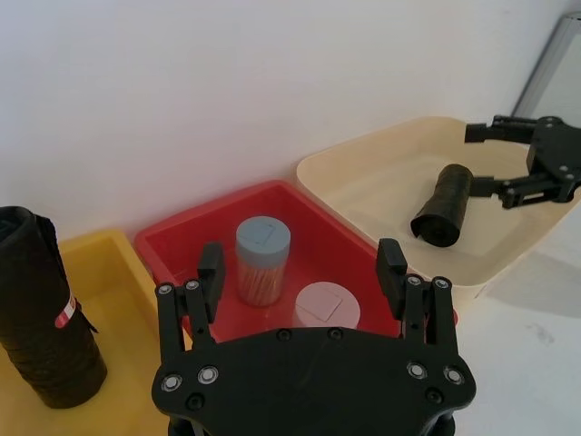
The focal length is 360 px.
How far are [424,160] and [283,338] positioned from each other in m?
0.597

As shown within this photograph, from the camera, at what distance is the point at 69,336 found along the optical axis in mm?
239

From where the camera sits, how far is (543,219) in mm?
532

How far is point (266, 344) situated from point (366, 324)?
27.6cm

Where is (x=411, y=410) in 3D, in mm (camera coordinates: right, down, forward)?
(33, 52, 96)

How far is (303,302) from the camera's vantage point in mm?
280

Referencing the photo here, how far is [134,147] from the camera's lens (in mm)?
303

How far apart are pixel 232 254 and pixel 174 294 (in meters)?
0.270

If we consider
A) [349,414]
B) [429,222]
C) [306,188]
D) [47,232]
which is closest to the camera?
[349,414]

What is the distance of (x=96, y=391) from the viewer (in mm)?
285

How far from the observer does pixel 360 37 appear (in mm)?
412

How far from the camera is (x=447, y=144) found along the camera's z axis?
0.625 metres

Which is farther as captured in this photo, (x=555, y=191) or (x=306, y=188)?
(x=306, y=188)

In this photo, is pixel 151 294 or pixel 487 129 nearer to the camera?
pixel 151 294

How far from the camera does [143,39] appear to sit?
26.5 centimetres

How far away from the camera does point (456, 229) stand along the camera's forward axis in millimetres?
467

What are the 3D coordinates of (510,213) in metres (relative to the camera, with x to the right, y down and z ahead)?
(0.346, -0.010, 0.555)

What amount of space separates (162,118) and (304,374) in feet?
0.873

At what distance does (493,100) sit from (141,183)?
708 mm

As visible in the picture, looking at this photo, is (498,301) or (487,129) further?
(498,301)

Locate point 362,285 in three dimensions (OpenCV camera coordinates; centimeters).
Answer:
(7.4, 6.8, 36.3)

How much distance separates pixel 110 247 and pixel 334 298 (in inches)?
8.27

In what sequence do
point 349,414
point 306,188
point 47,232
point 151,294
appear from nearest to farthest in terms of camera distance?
point 349,414, point 47,232, point 151,294, point 306,188
